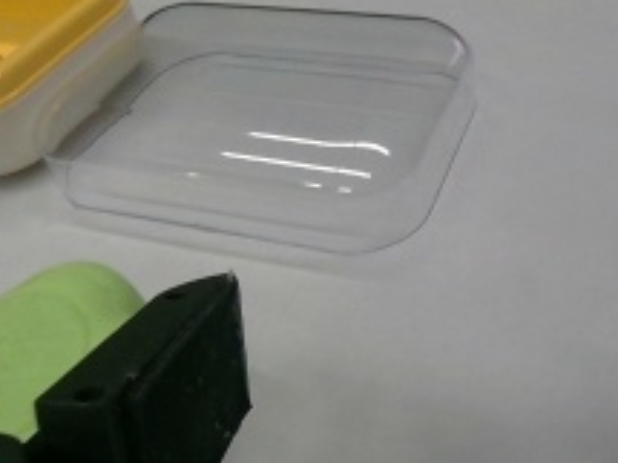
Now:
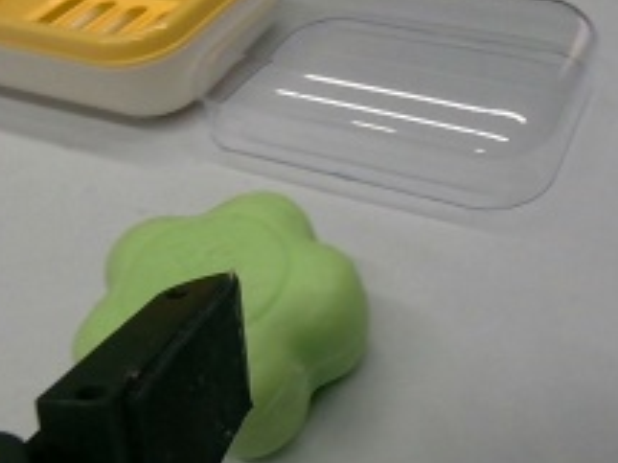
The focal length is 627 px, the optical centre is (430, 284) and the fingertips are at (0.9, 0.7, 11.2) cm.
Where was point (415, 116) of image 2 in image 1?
[278, 158]
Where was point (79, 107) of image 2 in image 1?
out of view
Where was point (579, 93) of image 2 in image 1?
[453, 116]
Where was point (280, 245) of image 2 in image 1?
[82, 327]
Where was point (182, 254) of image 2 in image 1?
out of view
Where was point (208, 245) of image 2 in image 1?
out of view
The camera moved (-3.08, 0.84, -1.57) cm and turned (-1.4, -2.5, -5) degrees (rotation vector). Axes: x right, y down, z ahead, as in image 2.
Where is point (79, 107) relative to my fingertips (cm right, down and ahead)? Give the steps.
Same point in image 1: out of view, so can't triangulate
Depth: about 24.6 cm
Right of the camera = (x - centre x) * depth / focal length = (79 - 430) * 24.6 / 627 = -13.8 cm
Down from the camera = (y - centre y) * depth / focal length = (107 - 284) * 24.6 / 627 = -6.9 cm
From the fingertips = (right, down, depth) - fingertips = (-13.8, -6.9, 24.6) - (0.9, 0.7, 11.2) = (-14.7, -7.6, 13.4) cm
Between the fingers? no
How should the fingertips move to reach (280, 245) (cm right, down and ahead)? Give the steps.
Same point in image 1: (82, 327)
Lens distortion: small
Without the rotation = (82, 327) rotated by (1.4, 2.5, 5) degrees = (116, 282)
Parallax in x = 116 - 280 = -164 px
Pixels from centre = 116 - 430 = -314 px
Depth = (focal length * move right - pixels from centre * move ahead) / parallax = (627 * (-3.08) - (-314) * (-1.57)) / (-164) = (-1931.16 - 492.98) / (-164) = -2424.14 / (-164) = 14.8 cm
Right of the camera = (x - centre x) * depth / focal length = (280 - 430) * 14.8 / 627 = -3.5 cm
Down from the camera = (y - centre y) * depth / focal length = (245 - 284) * 14.8 / 627 = -0.9 cm
From the fingertips = (right, down, depth) - fingertips = (-3.5, -0.9, 14.8) - (0.9, 0.7, 11.2) = (-4.4, -1.6, 3.6) cm
Between the fingers? no
